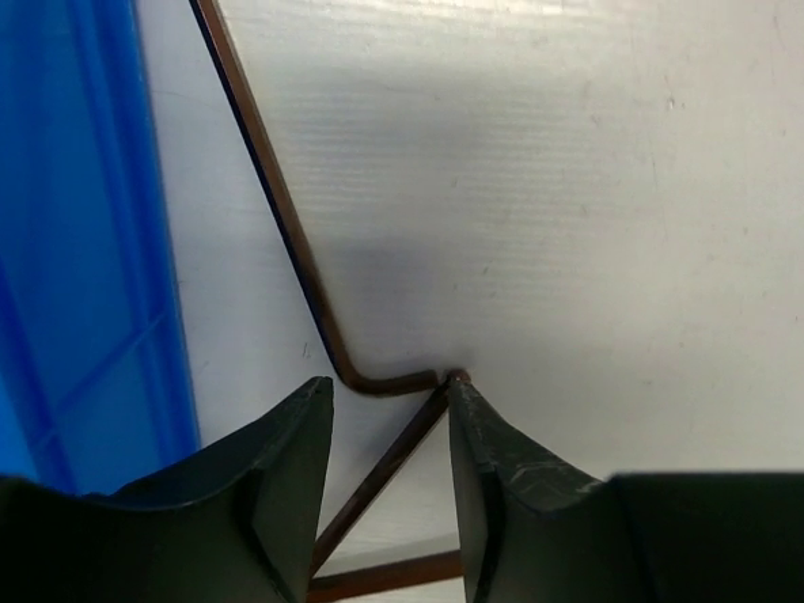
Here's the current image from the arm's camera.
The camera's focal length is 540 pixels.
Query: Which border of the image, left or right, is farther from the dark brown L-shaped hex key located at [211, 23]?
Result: right
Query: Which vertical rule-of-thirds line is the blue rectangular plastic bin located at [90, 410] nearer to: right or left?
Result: left
